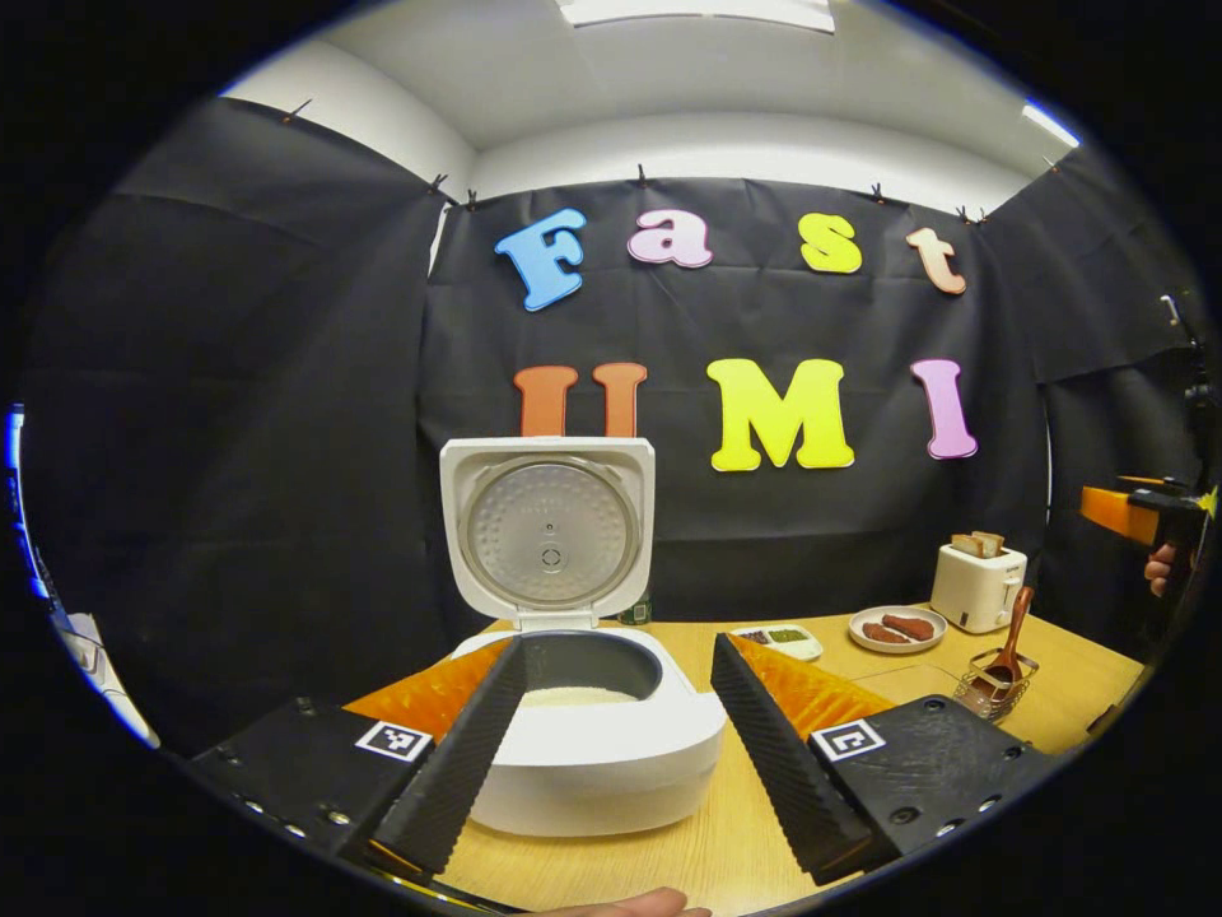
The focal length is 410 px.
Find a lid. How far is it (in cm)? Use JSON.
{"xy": [547, 494], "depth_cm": 40.6}
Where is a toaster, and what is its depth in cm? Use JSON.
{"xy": [960, 575], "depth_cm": 52.2}
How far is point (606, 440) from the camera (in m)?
0.41
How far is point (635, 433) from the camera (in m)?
0.88
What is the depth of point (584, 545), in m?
0.43
